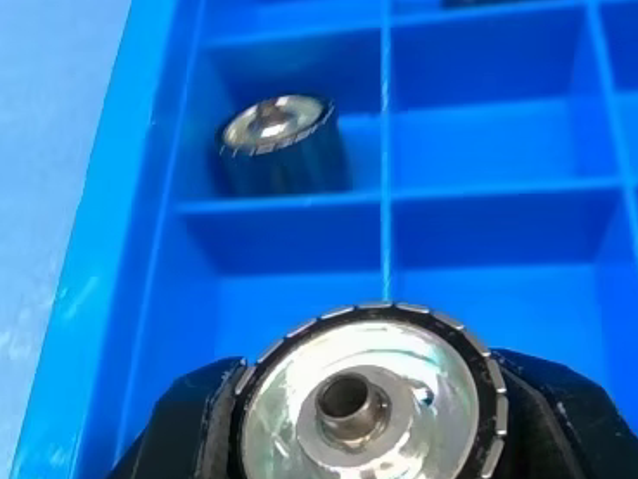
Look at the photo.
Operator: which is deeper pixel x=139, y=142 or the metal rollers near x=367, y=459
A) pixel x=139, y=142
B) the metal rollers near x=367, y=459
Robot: A
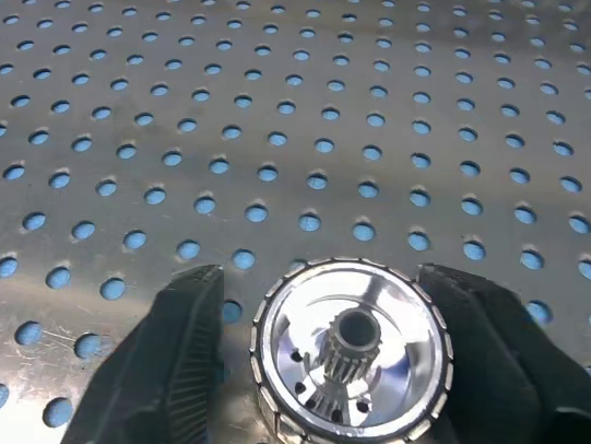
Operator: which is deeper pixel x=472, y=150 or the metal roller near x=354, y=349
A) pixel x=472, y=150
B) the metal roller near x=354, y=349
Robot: A
